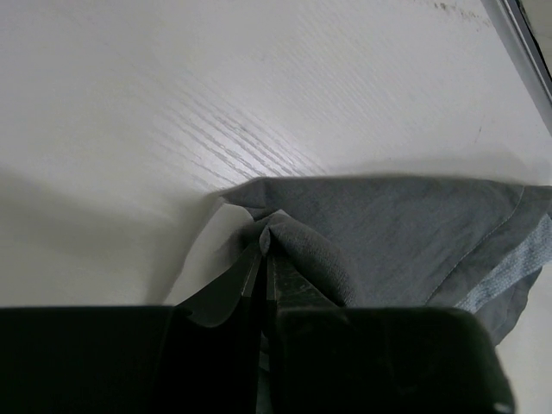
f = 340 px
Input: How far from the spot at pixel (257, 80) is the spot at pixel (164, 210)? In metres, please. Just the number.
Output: 0.076
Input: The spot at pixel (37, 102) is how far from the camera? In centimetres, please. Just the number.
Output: 12.2
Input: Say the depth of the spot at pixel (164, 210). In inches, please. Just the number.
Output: 6.0
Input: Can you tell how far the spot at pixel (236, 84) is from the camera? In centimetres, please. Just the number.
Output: 15.8
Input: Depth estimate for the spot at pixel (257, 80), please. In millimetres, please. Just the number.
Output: 163
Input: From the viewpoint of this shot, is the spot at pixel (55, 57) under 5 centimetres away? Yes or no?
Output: No
